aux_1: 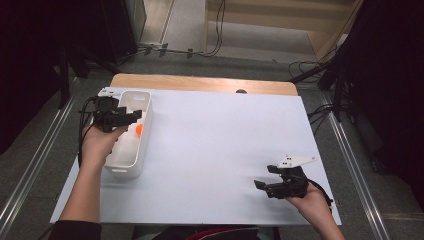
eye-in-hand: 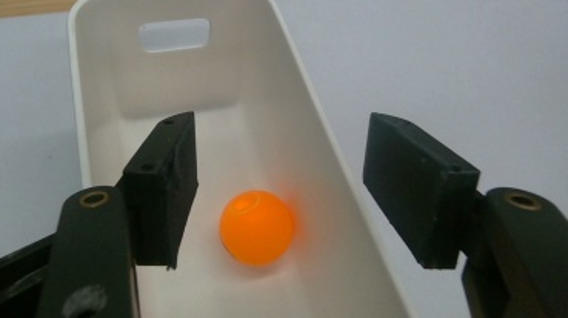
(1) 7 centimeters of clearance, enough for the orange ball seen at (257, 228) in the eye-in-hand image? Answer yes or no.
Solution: yes
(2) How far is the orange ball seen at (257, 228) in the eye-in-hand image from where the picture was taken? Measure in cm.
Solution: about 18.8 centimeters
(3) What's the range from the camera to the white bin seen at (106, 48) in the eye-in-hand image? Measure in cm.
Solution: about 18.5 centimeters
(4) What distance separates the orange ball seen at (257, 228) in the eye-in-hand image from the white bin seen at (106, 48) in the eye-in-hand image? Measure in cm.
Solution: about 13.1 centimeters
